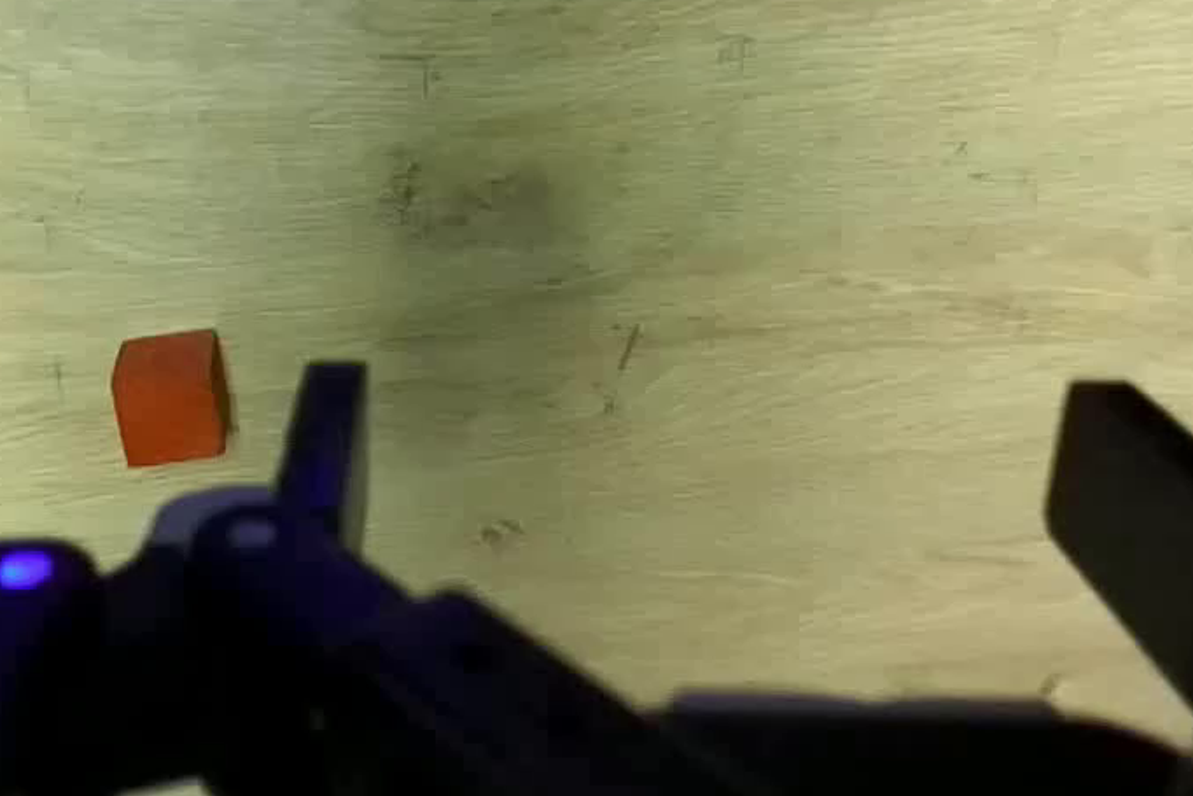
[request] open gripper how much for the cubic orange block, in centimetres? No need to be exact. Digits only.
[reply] 4
